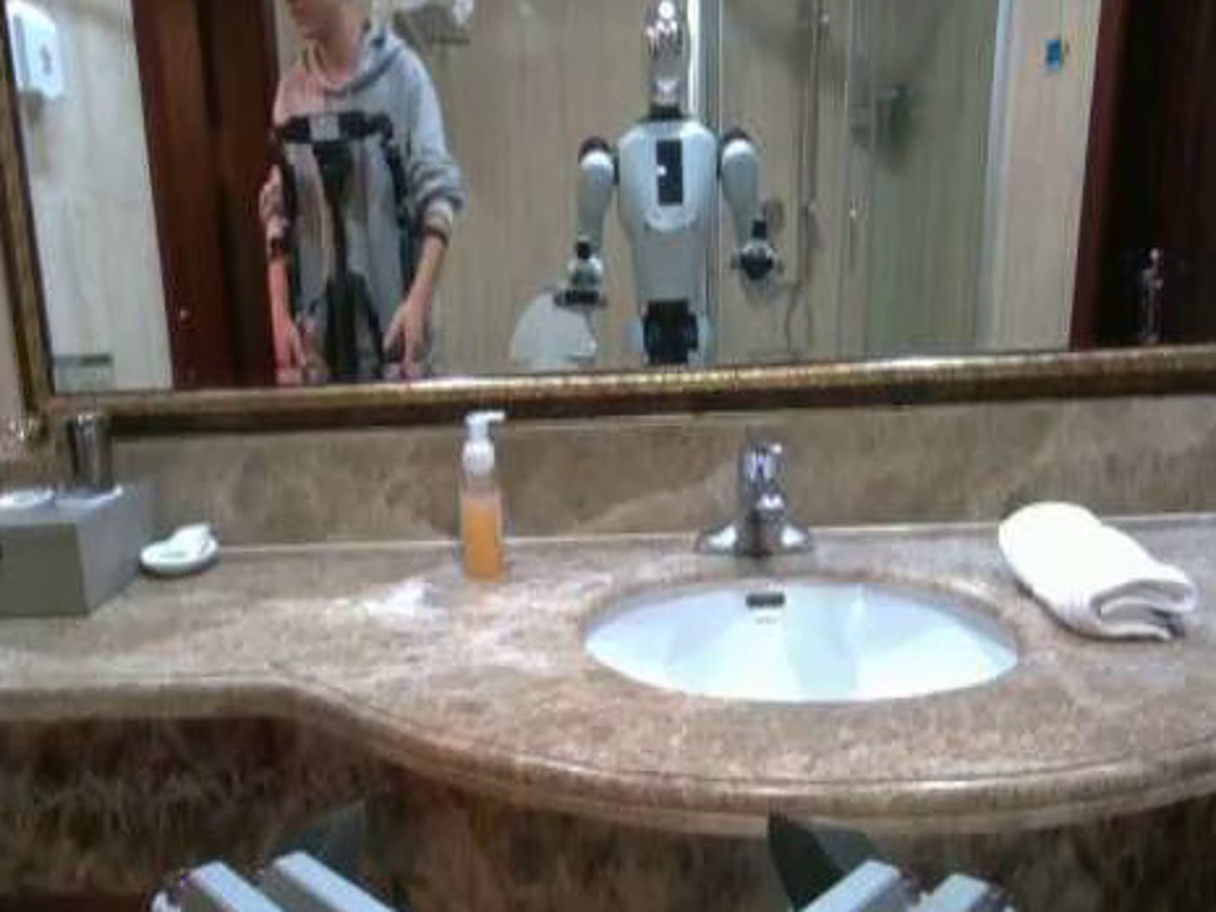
Would a 15 cm slot accommodate the towel at [1094, 578] widthwise?
Yep
What's the camera's distance to the chrome faucet? Round it. Answer in a sentence.
The camera is separated from the chrome faucet by 107 cm.
Is it the soap dispenser or the towel at [1094, 578] that's farther from the camera? Answer in a sentence.
Out of the soap dispenser and the towel at [1094, 578], the one further from the camera is the soap dispenser.
